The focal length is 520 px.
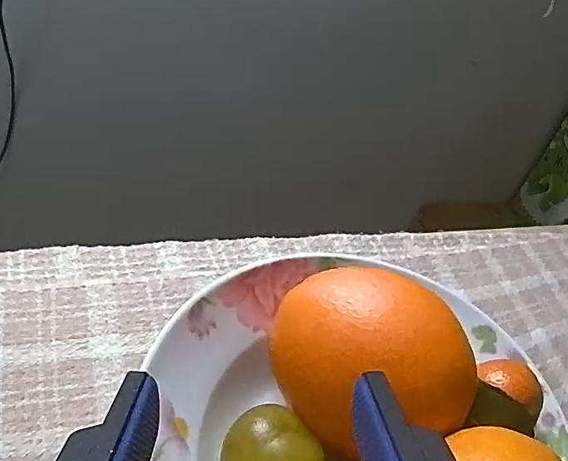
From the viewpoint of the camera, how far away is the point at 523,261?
328mm

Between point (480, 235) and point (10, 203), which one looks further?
point (10, 203)

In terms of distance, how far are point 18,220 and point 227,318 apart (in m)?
0.445

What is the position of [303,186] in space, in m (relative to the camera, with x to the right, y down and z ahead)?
(0.026, -0.057, 0.668)

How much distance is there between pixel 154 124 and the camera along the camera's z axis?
1.694 feet

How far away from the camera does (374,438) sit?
0.314 ft

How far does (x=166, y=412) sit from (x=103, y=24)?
15.10 inches

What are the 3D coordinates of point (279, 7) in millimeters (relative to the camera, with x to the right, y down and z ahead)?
(-3, -220, 474)

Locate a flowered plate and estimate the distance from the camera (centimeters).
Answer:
(174,366), 16.4 centimeters

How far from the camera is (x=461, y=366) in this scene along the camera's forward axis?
154 mm

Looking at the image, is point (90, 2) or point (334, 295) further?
point (90, 2)

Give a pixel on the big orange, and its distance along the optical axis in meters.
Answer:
(371,357), 0.149 meters

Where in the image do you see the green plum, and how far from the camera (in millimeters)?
[271, 449], 147 millimeters

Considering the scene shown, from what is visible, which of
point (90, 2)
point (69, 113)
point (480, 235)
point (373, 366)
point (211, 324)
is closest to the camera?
point (373, 366)

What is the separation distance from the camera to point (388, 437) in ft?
0.300

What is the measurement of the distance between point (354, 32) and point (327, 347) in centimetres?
45.2

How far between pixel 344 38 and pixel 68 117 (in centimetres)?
30.1

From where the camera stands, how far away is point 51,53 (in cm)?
41.6

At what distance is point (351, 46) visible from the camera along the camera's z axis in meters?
0.538

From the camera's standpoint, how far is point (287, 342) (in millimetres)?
166
